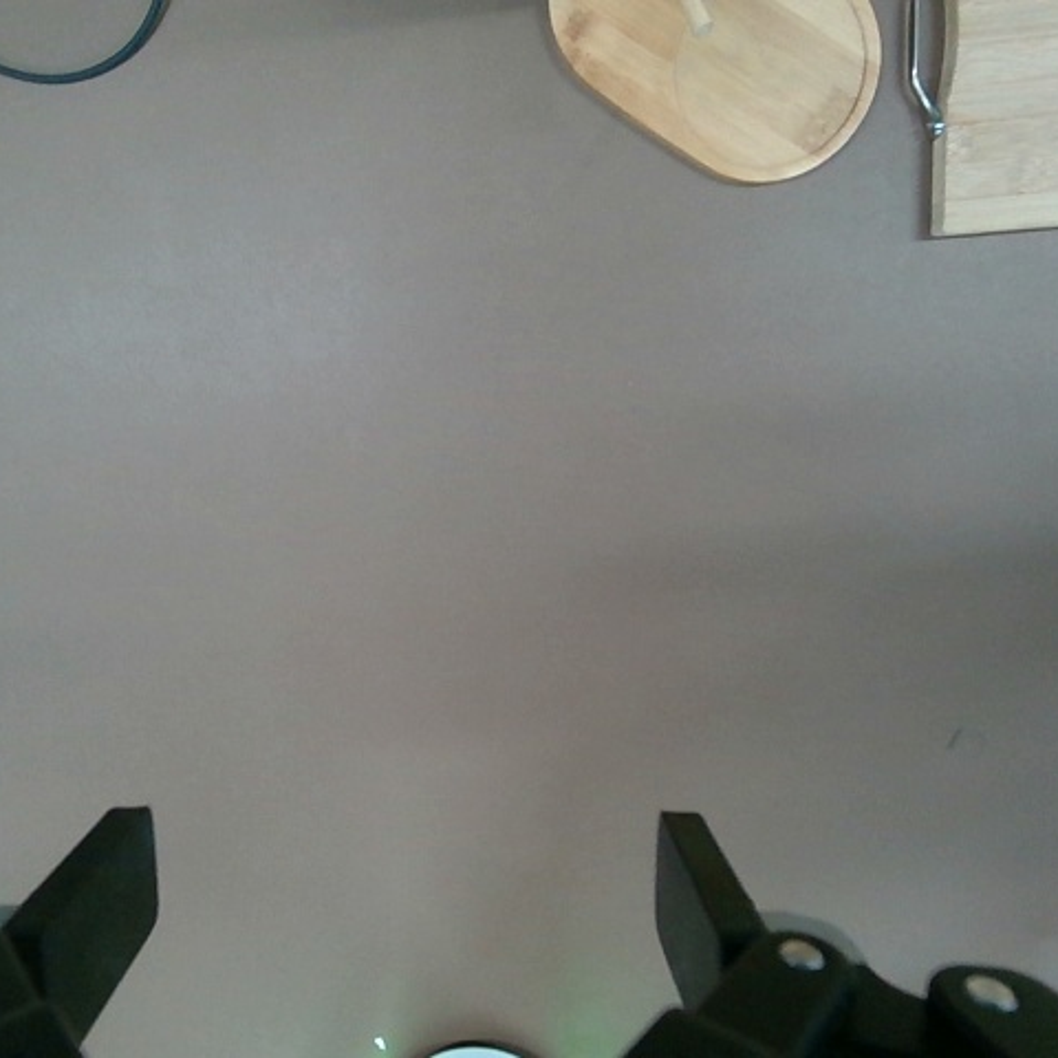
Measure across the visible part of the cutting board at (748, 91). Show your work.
True span ≈ 17.6 cm
Endpoints: (594, 91), (873, 91)
Span in pixels = 873 - 594 = 279 px
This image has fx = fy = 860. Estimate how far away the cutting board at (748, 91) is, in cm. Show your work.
Distance from the camera = focal length · true span / span in pixels = 860 · 17.6 / 279 = 54.3 cm
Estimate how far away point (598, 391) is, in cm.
59.1
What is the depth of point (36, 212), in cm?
58.3
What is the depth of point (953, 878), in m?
0.655
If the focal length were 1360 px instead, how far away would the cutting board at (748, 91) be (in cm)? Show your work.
Distance from the camera = focal length · true span / span in pixels = 1360 · 17.6 / 279 = 85.8 cm
